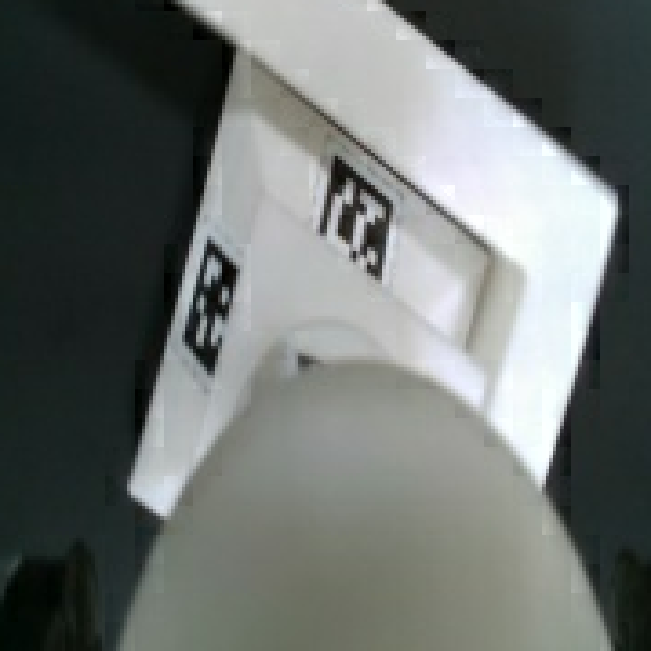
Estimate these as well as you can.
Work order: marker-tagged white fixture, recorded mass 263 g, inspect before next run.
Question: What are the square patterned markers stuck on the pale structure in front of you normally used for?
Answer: Camera-based tracking or identification

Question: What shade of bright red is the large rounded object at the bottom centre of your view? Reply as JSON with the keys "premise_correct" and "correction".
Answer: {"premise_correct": false, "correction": "The large rounded object is a pale greyish white, not bright red."}

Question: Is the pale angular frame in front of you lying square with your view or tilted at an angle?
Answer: Tilted at an angle

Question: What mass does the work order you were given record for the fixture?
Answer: The work order records a mass of 263 g.

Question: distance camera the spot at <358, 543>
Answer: 77 mm

